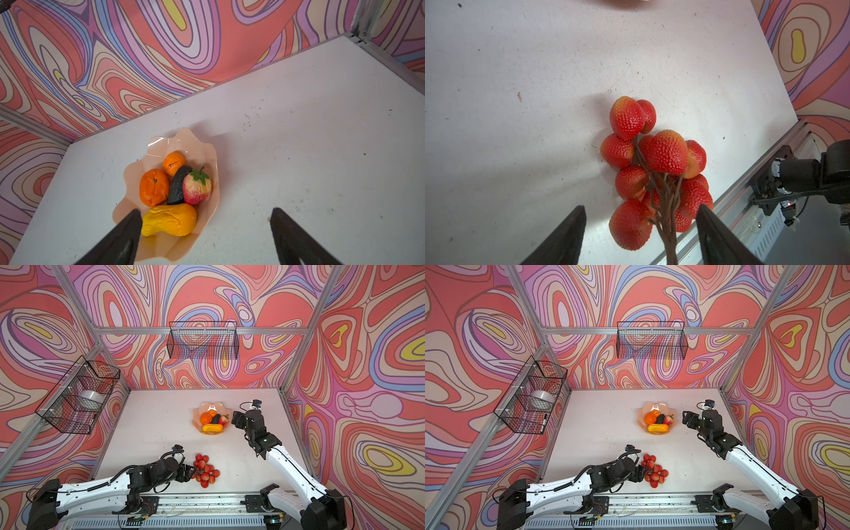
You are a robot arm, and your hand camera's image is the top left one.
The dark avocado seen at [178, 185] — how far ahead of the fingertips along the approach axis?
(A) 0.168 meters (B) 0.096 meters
A
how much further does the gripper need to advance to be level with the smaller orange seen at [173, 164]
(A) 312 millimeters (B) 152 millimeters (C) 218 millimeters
C
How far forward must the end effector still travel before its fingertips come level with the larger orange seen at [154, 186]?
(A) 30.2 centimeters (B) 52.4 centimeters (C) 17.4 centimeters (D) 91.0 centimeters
C
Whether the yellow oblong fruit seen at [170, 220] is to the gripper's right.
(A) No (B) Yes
A
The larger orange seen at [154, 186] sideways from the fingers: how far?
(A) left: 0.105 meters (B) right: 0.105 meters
A
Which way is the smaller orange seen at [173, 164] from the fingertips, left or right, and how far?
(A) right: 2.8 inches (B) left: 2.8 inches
B
